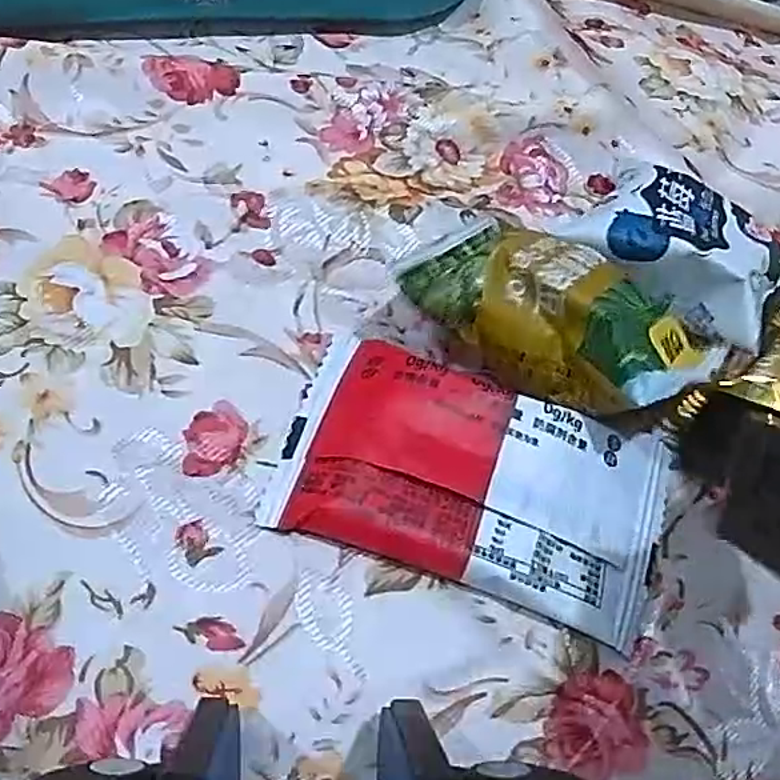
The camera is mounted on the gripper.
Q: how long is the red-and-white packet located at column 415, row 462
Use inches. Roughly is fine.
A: roughly 3 inches
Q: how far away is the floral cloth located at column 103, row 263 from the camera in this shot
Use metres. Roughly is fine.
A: roughly 0.21 metres
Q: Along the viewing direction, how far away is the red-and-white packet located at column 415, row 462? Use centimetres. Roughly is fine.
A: roughly 18 centimetres
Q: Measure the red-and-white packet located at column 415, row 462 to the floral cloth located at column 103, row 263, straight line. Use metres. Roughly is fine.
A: roughly 0.08 metres
